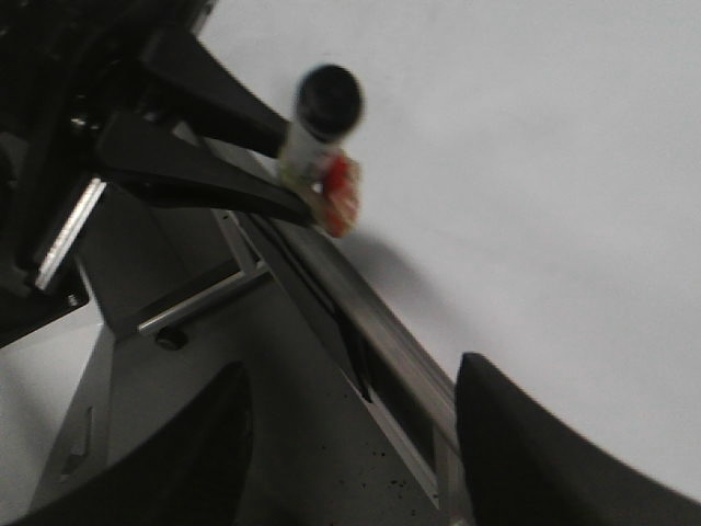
**The spot at pixel [471, 425] — depth? Give it in cm.**
10.1 centimetres

**The spot at pixel [146, 476] — depth? Give it in cm.**
7.1 centimetres

**The spot at pixel [678, 73] — depth? Give it in cm.**
18.6 centimetres

**The spot at pixel [163, 204] — depth? Give it in cm.**
20.5 centimetres

**The spot at pixel [579, 439] — depth? Give it in cm.**
7.8 centimetres

**The spot at pixel [423, 272] — depth? Give it in cm.**
25.3 centimetres

**what is distance of the spot at pixel [262, 296] to the camera
Give it in cm.**
139.3 centimetres

